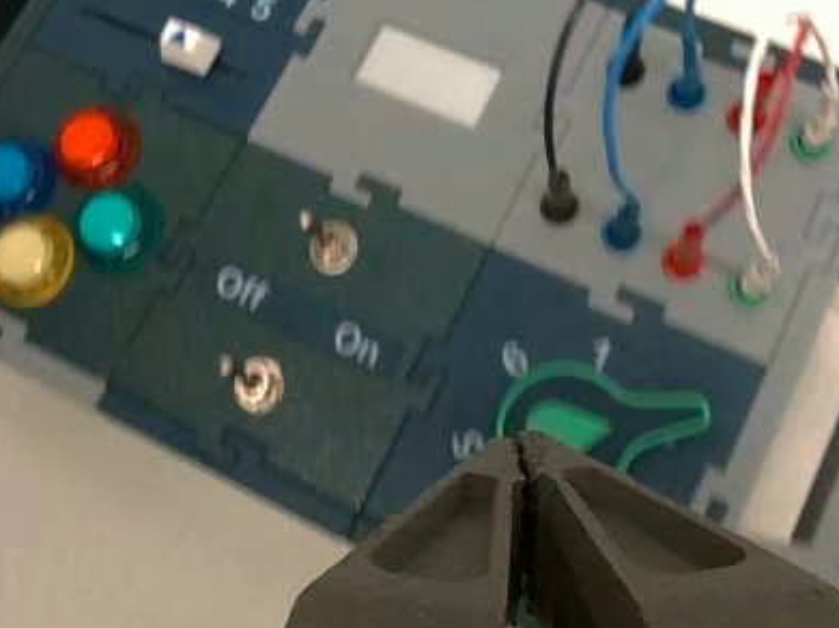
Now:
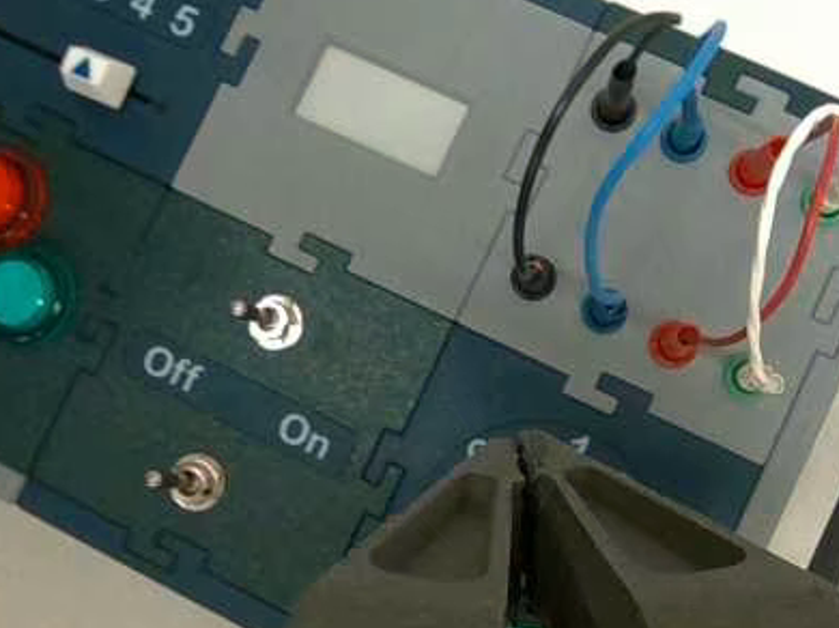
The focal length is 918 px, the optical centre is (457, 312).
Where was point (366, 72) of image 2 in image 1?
[415, 45]
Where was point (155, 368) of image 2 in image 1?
[227, 289]
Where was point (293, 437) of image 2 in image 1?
[347, 347]
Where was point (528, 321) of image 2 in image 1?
[554, 243]
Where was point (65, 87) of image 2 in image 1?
[160, 59]
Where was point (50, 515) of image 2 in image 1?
[128, 417]
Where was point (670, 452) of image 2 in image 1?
[682, 355]
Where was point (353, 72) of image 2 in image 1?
[405, 45]
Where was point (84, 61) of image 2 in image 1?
[180, 32]
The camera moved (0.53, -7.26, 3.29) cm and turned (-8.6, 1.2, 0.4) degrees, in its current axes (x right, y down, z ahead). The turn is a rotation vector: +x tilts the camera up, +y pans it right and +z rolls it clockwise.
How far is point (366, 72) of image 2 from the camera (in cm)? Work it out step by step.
Same point in image 1: (415, 45)
Lens distortion: small
Corrected for the turn = (415, 45) rotated by (8.6, -1.2, -0.4) degrees = (390, -113)
Shift in y = -113 - 72 = -185 px
Pixels from centre = -113 - 312 = -425 px
Depth = (focal length * move down - pixels from centre * move ahead) / shift = (918 * (-7.26) - (-425) * 3.29) / (-185) = (-6664.68 - (-1398.25)) / (-185) = -5266.43 / (-185) = 28.5 cm
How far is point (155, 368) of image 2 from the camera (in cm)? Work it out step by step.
Same point in image 1: (227, 289)
Lens distortion: small
Corrected for the turn = (227, 289) rotated by (8.6, -1.2, -0.4) degrees = (202, 151)
Shift in y = 151 - 368 = -217 px
Pixels from centre = 151 - 312 = -161 px
Depth = (focal length * move down - pixels from centre * move ahead) / shift = (918 * (-7.26) - (-161) * 3.29) / (-217) = (-6664.68 - (-529.69)) / (-217) = -6134.99 / (-217) = 28.3 cm
